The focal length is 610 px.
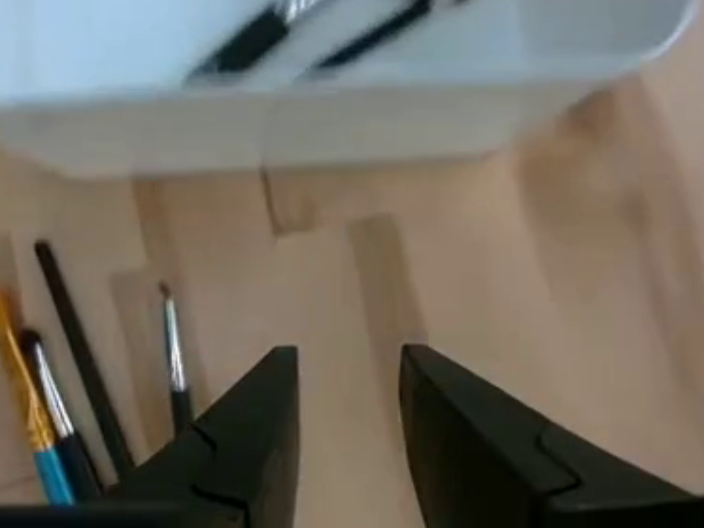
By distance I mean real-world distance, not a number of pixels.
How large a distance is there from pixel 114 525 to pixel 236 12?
0.689 ft

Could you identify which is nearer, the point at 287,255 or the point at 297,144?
the point at 297,144

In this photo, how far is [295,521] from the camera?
0.637 feet

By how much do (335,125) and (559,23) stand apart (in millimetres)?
86

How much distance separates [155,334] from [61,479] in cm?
5.4

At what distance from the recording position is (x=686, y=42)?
235 millimetres

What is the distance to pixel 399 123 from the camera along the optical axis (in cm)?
16.9

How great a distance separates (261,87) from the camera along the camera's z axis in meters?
0.132

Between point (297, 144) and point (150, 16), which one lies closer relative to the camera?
point (297, 144)

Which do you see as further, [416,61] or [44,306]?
[416,61]

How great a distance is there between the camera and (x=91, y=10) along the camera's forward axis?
0.210m

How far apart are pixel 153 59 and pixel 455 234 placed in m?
0.120

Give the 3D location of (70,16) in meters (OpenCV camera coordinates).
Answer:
(-0.098, -0.087, 0.209)

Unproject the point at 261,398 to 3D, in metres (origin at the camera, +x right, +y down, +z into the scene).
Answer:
(-0.012, 0.018, 0.083)

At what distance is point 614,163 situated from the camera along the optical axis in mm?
224

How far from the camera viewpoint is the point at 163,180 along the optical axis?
20.7 centimetres

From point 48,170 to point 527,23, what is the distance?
174 millimetres

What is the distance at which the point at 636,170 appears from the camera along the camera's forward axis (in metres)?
0.225

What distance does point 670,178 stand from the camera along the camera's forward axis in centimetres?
22.6

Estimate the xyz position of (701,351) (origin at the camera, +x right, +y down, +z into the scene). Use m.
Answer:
(0.118, 0.030, 0.217)

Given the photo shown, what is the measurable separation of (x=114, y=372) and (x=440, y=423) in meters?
0.141
